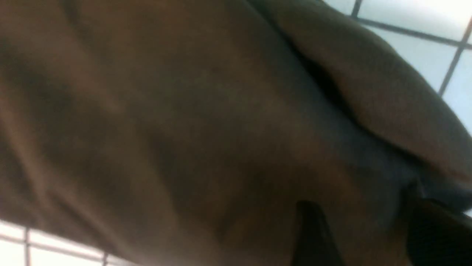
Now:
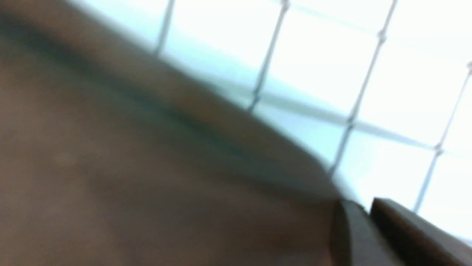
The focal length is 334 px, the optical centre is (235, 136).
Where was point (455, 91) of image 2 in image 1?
out of view
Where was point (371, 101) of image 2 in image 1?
out of view
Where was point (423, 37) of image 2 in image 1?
out of view
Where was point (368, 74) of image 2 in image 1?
out of view
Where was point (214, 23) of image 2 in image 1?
out of view
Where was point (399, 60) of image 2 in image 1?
out of view
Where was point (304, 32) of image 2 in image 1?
out of view
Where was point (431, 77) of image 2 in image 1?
out of view
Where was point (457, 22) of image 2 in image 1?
out of view
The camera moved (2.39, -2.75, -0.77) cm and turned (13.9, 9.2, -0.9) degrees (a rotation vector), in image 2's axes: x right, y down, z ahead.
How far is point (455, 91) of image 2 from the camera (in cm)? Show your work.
Match in image 1: out of view, so can't triangulate
Depth ≈ 16.0 cm
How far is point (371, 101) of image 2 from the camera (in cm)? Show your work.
Match in image 1: out of view, so can't triangulate
Depth ≈ 15.8 cm
